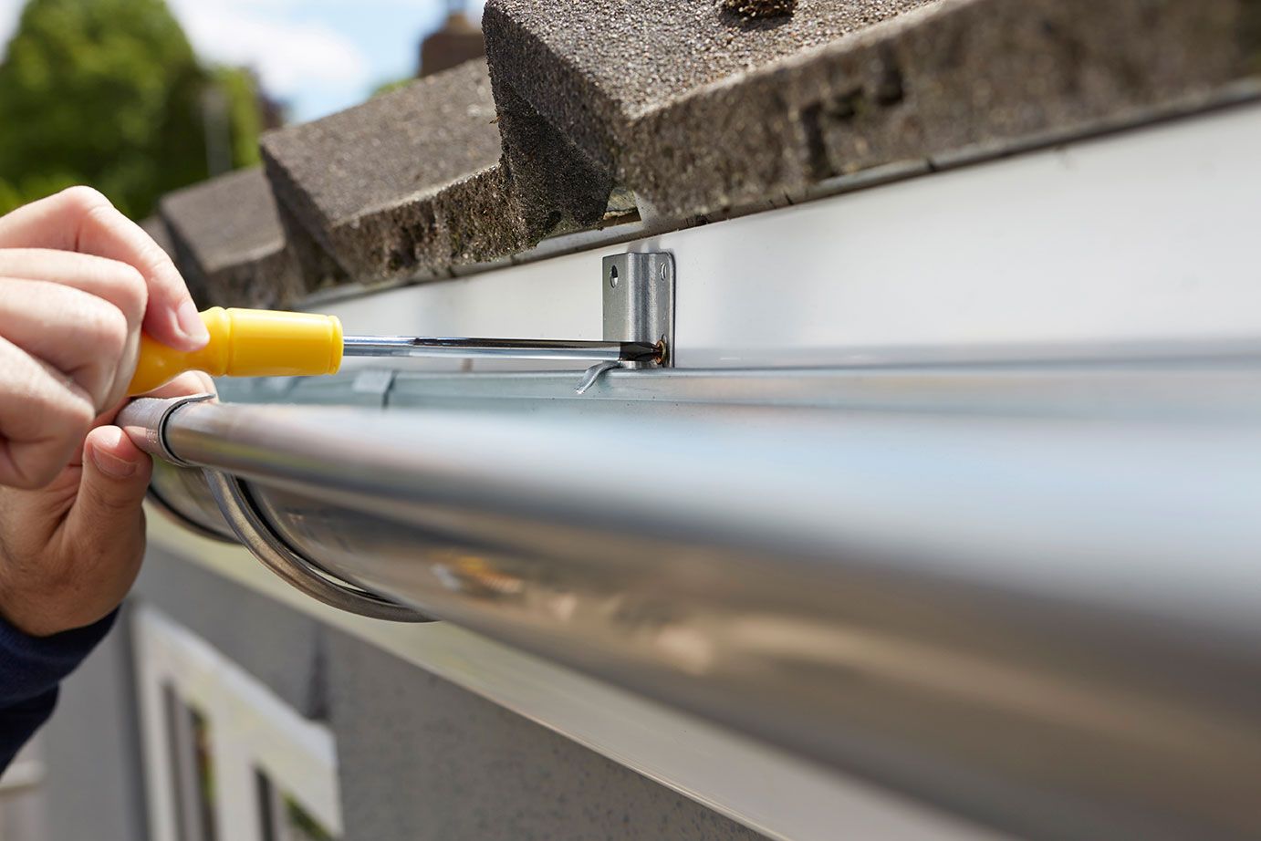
**What distance separates the metal gutter bracket at x=637, y=307 from the screwdriver at x=328, y=348? Use cm. A rough figure will do. Format: JSON**
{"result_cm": 12}

**What does the metal gutter bracket at x=637, y=307 measure across? Use cm. A rough figure will do. Format: JSON**
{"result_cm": 3}

**How long would the screwdriver metal shaft be if I held it up to a ruler? Use cm. A rough figure will do. Format: JSON**
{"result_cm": 11}

**How far from the camera would you say the screwdriver metal shaft is? Use cm. A rough figure will do. Format: JSON**
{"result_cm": 54}

**Give me the depth of the metal gutter bracket at x=637, y=307. Use cm. A rough figure will do. Format: JSON**
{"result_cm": 56}

